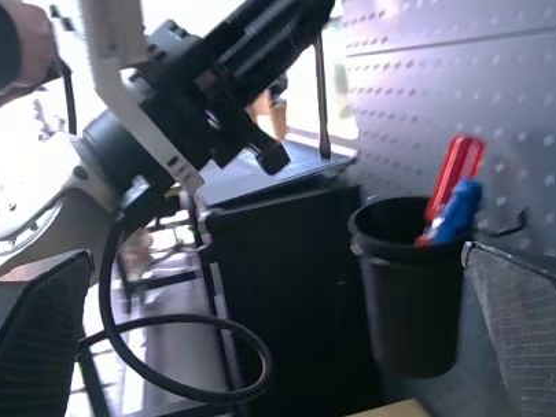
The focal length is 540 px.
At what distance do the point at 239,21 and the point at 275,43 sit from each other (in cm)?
2.1

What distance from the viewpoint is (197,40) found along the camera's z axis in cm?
22.9

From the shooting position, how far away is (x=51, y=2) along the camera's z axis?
0.186 m

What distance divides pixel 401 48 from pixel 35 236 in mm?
394

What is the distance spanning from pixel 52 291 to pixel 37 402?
0.67 inches

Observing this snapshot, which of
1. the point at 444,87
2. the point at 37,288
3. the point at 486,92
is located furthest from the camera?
the point at 444,87

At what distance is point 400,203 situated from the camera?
432 mm

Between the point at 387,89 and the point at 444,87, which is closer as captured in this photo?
the point at 444,87

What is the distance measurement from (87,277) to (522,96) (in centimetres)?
32.0

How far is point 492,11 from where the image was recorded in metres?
0.359

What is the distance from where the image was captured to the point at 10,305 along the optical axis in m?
0.072

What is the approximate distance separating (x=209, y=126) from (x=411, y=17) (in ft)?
1.007

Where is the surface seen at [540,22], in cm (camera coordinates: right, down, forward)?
(14.7, -10.5, 31.8)

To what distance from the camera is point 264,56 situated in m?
0.241

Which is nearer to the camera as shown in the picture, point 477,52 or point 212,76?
point 212,76

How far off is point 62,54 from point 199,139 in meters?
0.065

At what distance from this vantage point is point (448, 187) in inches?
14.97

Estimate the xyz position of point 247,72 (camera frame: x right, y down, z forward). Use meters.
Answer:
(-0.013, -0.060, 0.240)

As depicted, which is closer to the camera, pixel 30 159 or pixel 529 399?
pixel 529 399

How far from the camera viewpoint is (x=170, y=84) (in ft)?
0.723

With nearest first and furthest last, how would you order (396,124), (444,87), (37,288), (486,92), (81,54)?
(37,288) → (81,54) → (486,92) → (444,87) → (396,124)

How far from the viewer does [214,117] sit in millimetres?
237

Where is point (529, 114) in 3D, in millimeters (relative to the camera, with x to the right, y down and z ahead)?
(152, -57, 343)
